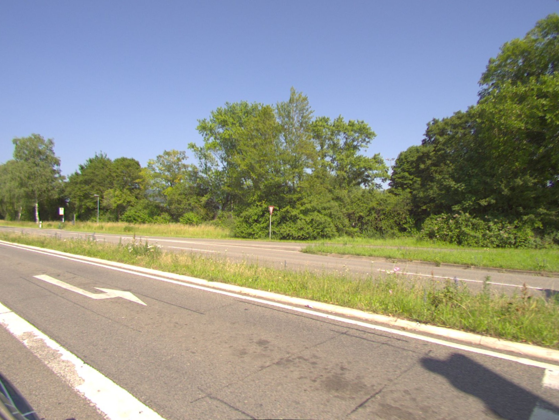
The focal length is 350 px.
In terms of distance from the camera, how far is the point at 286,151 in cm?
3150

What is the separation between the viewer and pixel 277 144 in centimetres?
3071

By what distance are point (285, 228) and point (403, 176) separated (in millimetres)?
35734

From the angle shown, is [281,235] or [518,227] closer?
[518,227]

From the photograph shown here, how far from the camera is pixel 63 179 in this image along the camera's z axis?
7256 cm

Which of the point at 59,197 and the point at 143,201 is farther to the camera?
the point at 59,197

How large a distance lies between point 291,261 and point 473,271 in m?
6.00

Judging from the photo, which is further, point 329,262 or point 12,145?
point 12,145

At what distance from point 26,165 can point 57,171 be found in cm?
613

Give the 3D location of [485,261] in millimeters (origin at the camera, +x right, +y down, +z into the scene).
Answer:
(7154, 1737, 12195)

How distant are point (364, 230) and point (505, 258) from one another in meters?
23.3

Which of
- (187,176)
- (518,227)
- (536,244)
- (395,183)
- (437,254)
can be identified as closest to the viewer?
(437,254)

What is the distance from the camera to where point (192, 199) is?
5327cm

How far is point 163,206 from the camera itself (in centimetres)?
5726

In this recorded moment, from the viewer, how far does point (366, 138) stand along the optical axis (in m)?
43.8

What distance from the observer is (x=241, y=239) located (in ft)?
98.4

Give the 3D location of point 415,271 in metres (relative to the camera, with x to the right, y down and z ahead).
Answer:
(4.09, 1.79, 10.53)

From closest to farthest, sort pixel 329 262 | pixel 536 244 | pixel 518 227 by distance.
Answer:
pixel 329 262 < pixel 536 244 < pixel 518 227

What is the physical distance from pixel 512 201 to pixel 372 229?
582 inches

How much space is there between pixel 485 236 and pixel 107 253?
69.7 feet

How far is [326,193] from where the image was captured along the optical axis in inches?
1216

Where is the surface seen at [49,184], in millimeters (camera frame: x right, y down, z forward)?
(-46113, -5008, 69362)

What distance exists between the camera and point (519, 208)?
21142mm
